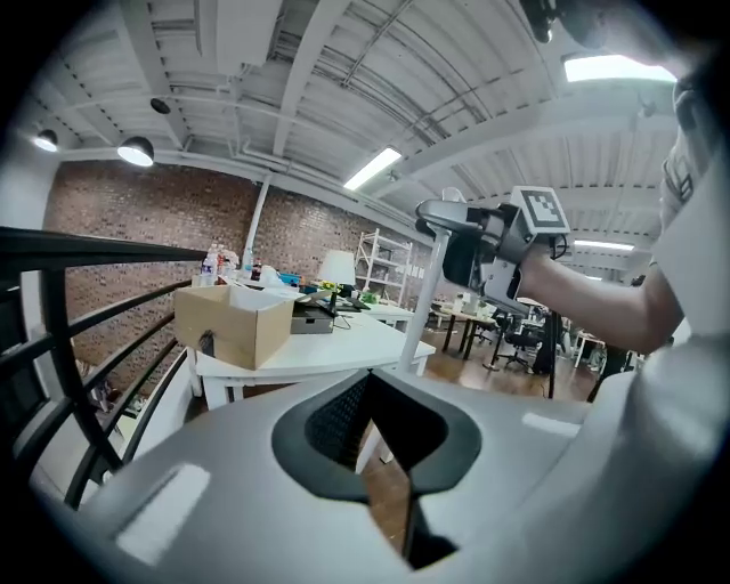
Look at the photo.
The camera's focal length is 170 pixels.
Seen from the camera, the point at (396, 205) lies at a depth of 13.7 feet.
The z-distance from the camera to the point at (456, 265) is 0.8 feet.
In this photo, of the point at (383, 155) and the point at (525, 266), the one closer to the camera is the point at (525, 266).
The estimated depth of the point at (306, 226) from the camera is 10.4 feet.
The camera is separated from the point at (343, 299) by 5.2 feet.
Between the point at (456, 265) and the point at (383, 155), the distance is 6.6 feet.
